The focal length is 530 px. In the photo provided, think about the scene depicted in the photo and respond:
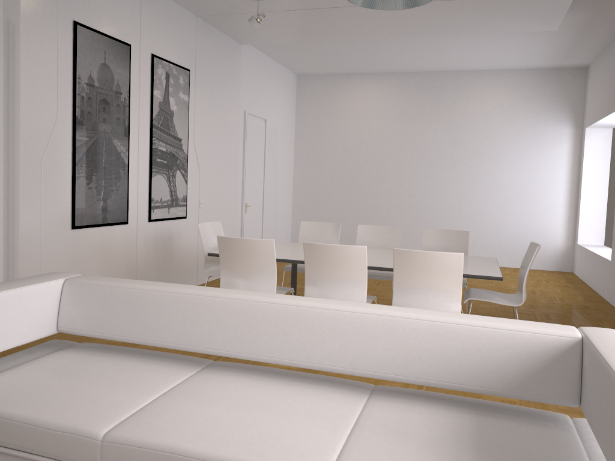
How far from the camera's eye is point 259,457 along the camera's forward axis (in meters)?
1.60

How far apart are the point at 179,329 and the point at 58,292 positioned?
26.2 inches

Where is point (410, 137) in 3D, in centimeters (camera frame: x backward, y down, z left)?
(-993, -153, -192)

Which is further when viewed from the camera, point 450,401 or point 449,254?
point 449,254

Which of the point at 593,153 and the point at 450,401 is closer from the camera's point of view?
the point at 450,401

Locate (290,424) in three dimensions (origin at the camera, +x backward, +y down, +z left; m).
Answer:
(-1.81, 0.70, 0.06)

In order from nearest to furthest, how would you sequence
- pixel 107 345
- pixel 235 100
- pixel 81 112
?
pixel 107 345 → pixel 81 112 → pixel 235 100

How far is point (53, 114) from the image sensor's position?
4.36 metres

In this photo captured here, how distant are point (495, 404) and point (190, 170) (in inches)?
201

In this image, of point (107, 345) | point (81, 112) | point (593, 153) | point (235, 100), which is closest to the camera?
point (107, 345)

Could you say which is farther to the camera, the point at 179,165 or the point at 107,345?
the point at 179,165

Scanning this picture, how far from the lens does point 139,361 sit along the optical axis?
2.38 meters

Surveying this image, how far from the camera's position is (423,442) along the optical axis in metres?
1.72

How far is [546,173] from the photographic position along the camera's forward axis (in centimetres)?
927

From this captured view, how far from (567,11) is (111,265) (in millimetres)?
5873

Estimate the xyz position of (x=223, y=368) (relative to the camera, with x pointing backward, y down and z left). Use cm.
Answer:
(-233, 66, 37)

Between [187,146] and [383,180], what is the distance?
4.75 metres

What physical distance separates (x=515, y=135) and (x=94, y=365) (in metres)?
8.70

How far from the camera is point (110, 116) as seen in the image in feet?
16.4

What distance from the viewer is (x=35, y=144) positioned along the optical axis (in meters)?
4.20

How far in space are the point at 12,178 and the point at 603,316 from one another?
6.06 metres

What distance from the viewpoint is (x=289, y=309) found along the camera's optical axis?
220 cm

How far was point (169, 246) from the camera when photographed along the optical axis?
6136mm
